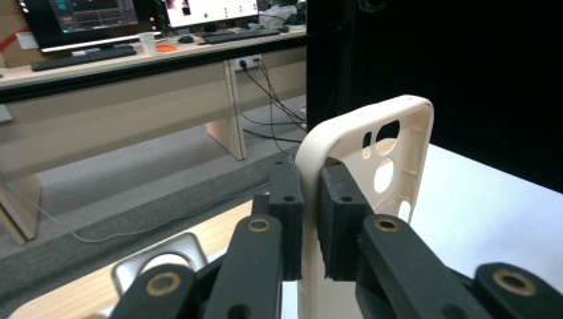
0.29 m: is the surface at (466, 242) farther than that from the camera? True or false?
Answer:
true
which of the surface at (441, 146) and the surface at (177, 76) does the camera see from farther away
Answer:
surface at (177, 76)
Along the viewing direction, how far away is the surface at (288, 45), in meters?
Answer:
1.32
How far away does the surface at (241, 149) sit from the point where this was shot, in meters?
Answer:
1.92
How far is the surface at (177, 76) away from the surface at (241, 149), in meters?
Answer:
0.62
